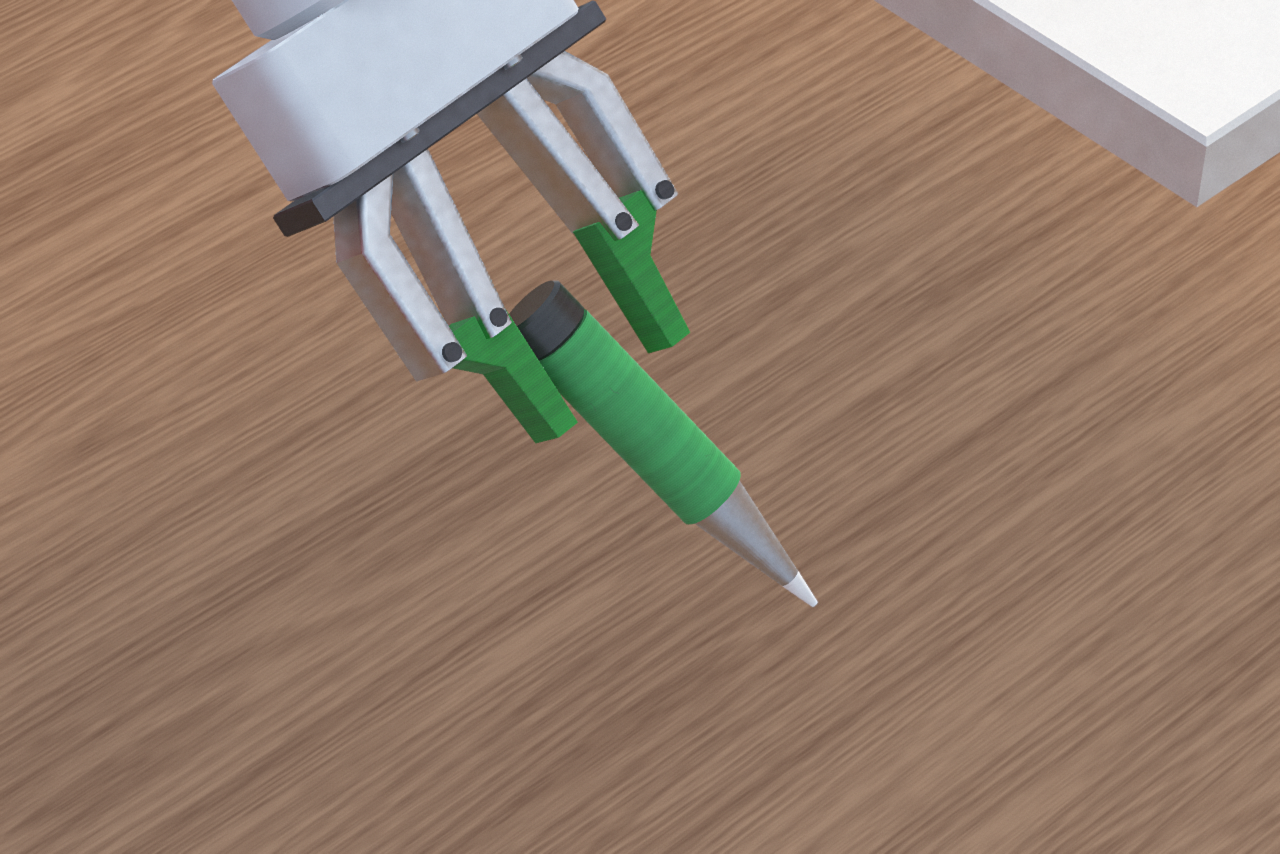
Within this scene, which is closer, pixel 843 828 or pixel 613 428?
pixel 613 428

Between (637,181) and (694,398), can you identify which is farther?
(694,398)

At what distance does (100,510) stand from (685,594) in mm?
364

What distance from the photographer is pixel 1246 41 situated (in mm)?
1127

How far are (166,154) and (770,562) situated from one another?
154.1 centimetres

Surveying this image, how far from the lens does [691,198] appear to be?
2.261 metres

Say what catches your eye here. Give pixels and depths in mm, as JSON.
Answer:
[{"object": "marker", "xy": [649, 429], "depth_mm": 789}]

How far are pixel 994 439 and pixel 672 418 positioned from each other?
1323mm

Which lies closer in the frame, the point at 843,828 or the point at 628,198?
the point at 628,198

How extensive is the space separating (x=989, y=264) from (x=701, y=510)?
1440mm

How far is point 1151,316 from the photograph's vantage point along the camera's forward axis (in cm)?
217.9

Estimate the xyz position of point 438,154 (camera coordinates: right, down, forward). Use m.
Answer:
(-0.138, -0.187, 2.293)

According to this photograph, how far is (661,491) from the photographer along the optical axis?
2.617 ft

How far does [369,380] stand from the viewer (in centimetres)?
213.3

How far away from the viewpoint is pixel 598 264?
0.801 meters

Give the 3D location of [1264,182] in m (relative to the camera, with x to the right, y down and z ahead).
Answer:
(0.425, -0.166, 2.276)

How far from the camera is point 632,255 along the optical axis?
79.6 cm

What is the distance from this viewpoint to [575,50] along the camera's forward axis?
237.5 centimetres
